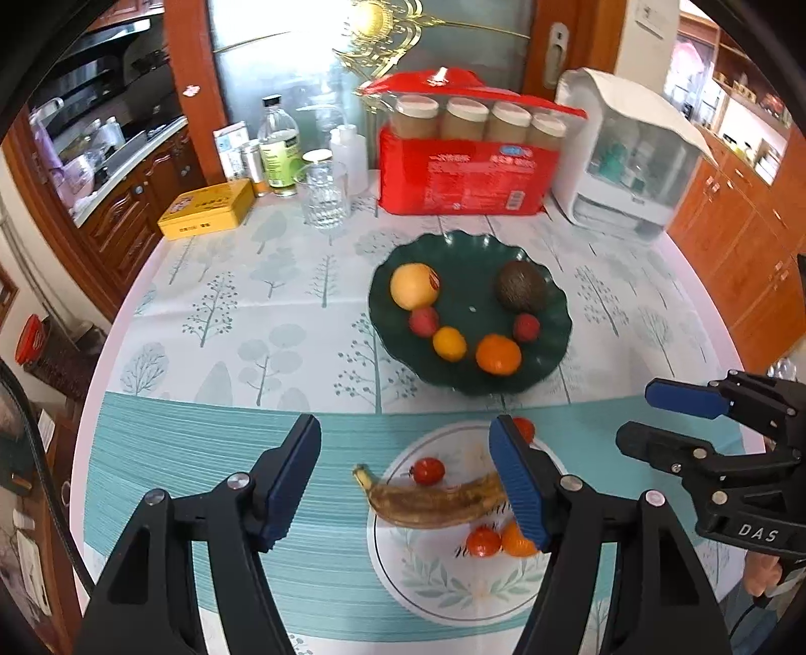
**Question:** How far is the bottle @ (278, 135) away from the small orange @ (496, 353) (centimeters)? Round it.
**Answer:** 50 cm

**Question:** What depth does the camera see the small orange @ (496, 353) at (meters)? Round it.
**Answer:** 0.29 m

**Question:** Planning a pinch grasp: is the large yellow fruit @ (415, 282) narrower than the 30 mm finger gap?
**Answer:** no

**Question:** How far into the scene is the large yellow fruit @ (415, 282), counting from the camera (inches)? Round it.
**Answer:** 13 in

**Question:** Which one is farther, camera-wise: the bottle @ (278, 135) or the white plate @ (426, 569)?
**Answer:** the bottle

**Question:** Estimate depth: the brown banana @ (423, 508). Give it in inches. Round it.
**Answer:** 9 in

